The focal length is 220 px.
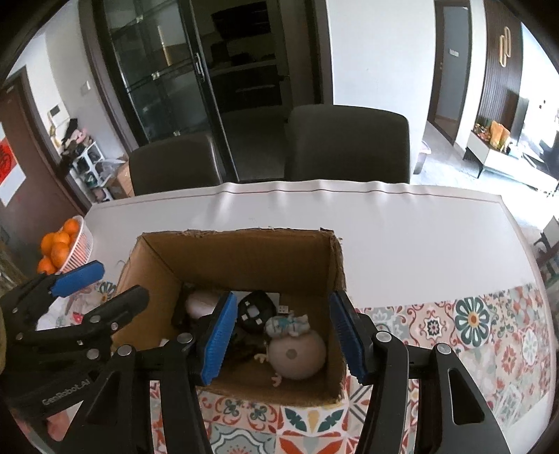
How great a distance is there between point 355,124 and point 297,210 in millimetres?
334

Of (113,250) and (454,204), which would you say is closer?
(454,204)

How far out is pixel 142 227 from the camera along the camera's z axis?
46.5 cm

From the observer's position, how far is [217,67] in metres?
2.301

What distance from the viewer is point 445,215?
0.373 metres

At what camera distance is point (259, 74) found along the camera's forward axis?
230.9 centimetres

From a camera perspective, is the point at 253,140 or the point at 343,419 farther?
the point at 253,140

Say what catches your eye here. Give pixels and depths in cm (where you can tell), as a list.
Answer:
- patterned mat (472,325)
- open cardboard box (241,255): 22.9 cm

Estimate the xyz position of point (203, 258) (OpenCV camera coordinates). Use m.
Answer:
(-0.094, 0.021, 0.243)

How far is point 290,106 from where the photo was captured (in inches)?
49.64

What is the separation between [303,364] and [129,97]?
71.88 inches

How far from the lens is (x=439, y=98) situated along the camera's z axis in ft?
6.756

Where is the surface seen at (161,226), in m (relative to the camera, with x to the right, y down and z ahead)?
(-0.290, -0.035, 0.457)

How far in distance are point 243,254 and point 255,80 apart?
3.129 metres

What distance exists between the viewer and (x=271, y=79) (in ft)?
7.758

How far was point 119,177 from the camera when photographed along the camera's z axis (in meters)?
1.290

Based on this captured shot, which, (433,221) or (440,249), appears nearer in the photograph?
(440,249)

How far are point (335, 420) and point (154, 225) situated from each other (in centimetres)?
53.9
